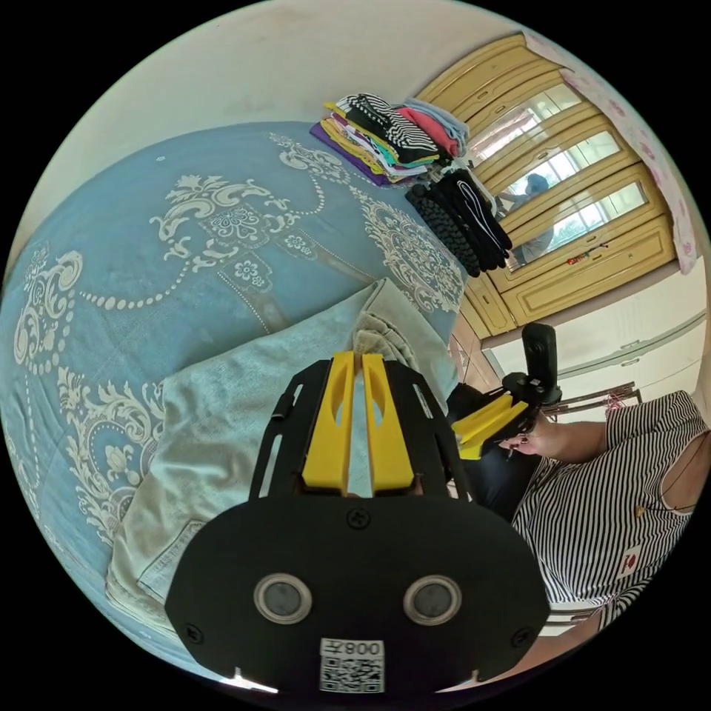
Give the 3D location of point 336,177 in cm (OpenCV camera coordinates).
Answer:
(-5.6, -48.1, 41.0)

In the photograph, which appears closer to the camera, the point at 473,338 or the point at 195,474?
the point at 195,474

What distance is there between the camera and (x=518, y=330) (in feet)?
4.339

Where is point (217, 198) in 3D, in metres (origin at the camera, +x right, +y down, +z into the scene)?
(-0.239, -0.279, 0.235)

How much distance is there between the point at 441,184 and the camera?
487mm

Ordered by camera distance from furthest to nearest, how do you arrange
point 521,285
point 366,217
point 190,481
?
point 521,285
point 366,217
point 190,481

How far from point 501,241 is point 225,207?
0.749 m

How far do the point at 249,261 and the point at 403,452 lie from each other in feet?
1.001

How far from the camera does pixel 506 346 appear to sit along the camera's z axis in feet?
4.589

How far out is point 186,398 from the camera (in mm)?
162

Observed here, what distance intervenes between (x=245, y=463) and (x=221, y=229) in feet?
1.059

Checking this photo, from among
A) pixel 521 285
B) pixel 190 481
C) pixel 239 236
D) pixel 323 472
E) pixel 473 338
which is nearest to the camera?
pixel 323 472

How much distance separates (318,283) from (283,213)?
0.161 metres

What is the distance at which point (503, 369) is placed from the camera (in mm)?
1576

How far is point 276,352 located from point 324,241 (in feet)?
0.747

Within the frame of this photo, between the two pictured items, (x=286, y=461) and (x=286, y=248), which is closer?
(x=286, y=461)

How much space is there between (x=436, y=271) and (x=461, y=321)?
3.841ft

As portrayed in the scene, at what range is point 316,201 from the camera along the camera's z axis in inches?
13.80

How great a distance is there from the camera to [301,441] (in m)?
0.073

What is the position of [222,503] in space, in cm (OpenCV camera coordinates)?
(-13.7, 14.2, 15.3)

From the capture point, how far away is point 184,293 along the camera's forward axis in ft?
0.643

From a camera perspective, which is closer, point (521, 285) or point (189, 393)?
point (189, 393)

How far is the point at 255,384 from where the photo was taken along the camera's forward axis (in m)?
0.214
